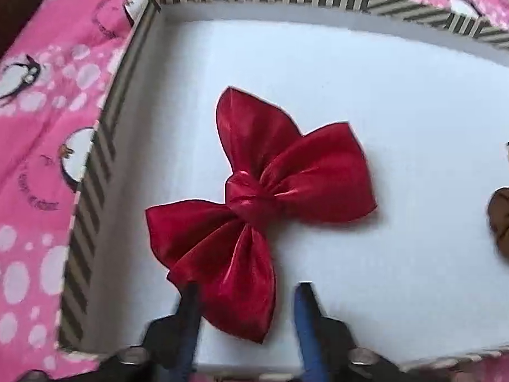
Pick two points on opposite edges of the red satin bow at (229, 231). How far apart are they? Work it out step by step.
Actual span ≈ 9.2 cm
Edge pixels: (182, 288), (318, 129)
Span in the image = √((318 - 182)² + (288 - 129)²) = 209 px
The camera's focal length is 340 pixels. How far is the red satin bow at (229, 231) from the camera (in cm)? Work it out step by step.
Depth = focal length · actual span / span in the image = 340 · 9.2 / 209 = 15.0 cm
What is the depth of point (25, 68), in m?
0.195
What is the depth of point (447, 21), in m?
0.197
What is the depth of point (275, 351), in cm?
13.7
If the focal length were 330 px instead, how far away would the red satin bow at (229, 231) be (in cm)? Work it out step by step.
Depth = focal length · actual span / span in the image = 330 · 9.2 / 209 = 14.5 cm
